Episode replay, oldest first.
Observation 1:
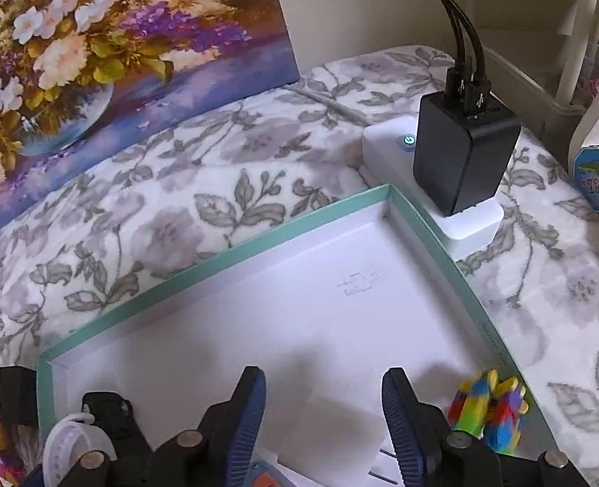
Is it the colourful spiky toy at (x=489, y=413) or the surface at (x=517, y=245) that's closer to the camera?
The colourful spiky toy at (x=489, y=413)
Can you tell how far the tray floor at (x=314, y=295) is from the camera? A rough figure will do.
20 centimeters
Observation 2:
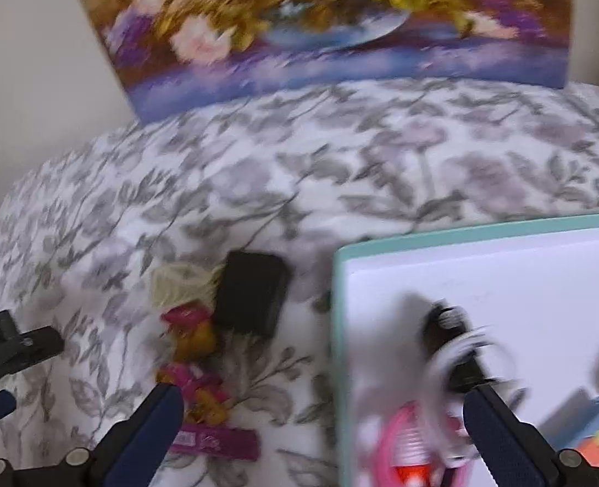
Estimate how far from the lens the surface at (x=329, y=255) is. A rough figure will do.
24 centimeters
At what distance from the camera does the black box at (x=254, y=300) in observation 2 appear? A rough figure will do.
21 centimeters
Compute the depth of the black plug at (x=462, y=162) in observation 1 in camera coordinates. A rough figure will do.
15 centimeters
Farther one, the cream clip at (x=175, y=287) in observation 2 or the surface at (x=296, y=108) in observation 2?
The surface at (x=296, y=108) in observation 2
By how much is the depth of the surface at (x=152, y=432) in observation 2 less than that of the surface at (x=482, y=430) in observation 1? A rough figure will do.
4 centimeters
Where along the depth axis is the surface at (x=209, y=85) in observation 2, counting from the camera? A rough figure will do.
40 centimeters
